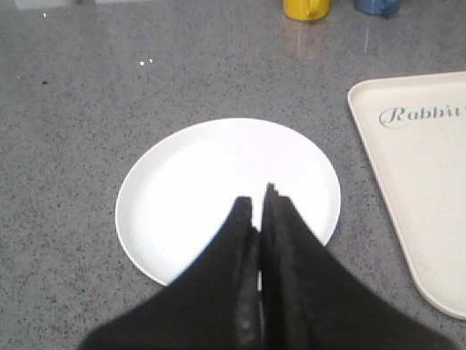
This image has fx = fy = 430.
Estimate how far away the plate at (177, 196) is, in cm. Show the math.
Actual size ≈ 18.7 cm
Edges: (116, 221), (331, 165)
Size in the image = √((331 − 116)² + (221 − 165)²) = 222 px
Distance = focal length × actual size / size in the image = 430 × 18.7 / 222 = 36.2 cm
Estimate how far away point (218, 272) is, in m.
0.080
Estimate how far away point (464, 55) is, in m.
0.534
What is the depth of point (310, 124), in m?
0.454
